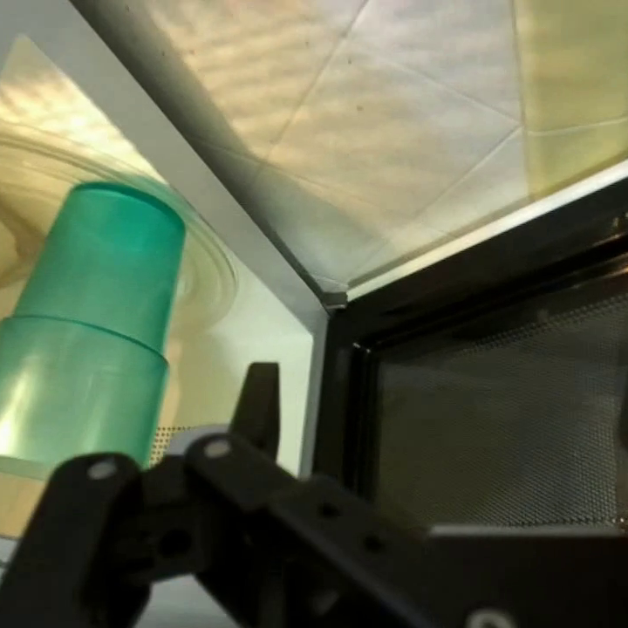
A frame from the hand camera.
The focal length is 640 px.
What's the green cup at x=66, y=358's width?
I'd put it at 0.070 m.
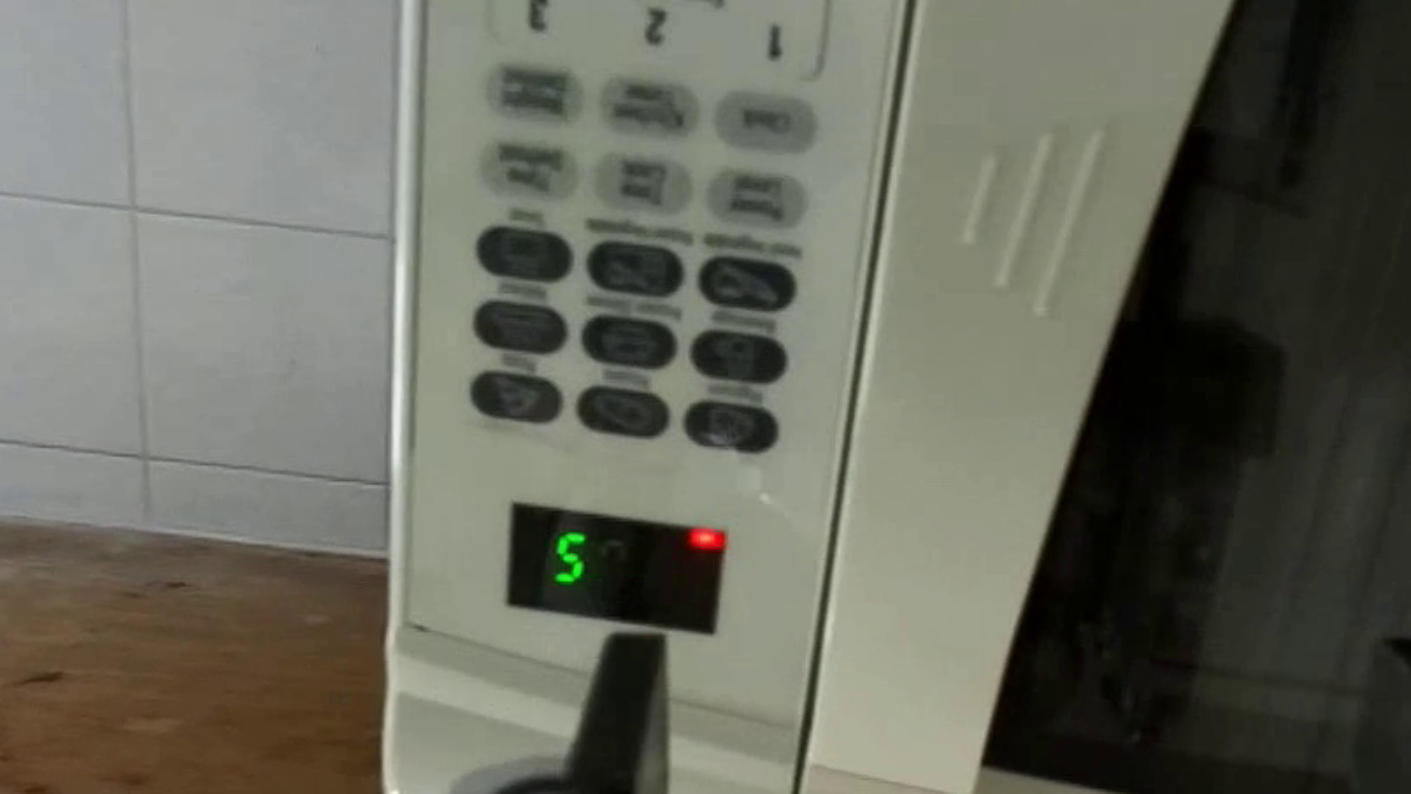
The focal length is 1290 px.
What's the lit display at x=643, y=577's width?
I'd put it at 0.017 m.
